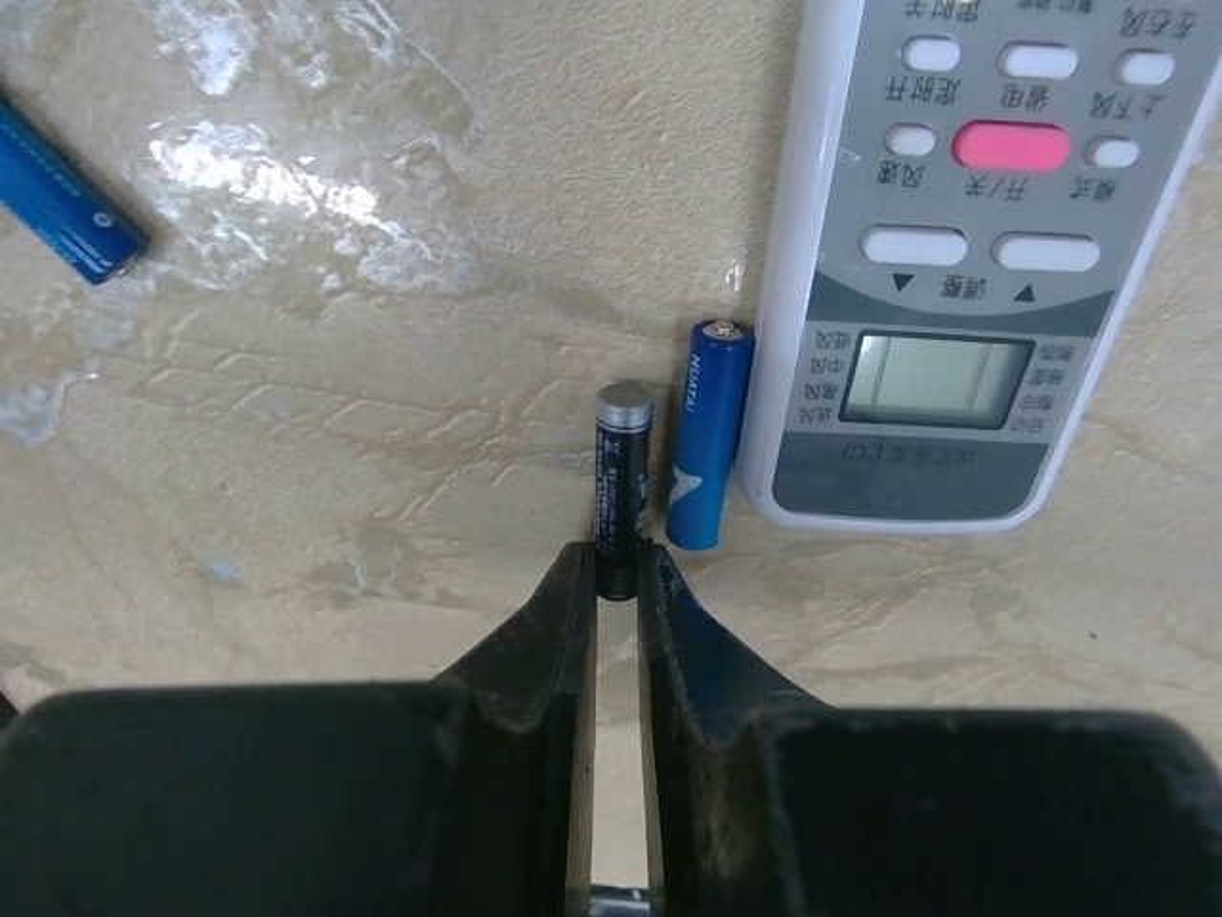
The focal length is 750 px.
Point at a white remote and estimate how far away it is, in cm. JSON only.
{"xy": [986, 161], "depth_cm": 9.6}
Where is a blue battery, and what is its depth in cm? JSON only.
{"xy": [722, 344], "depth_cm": 12.1}
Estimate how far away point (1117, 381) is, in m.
0.134
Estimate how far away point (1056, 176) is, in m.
0.098
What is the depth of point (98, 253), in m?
0.111
